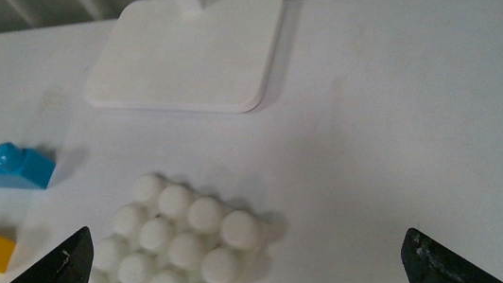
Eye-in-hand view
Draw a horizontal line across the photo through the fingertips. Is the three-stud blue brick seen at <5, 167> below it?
no
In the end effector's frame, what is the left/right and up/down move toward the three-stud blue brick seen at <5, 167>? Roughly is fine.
left: 0.22 m, down: 0.14 m
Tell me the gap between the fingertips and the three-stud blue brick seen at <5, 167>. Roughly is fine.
0.37 m
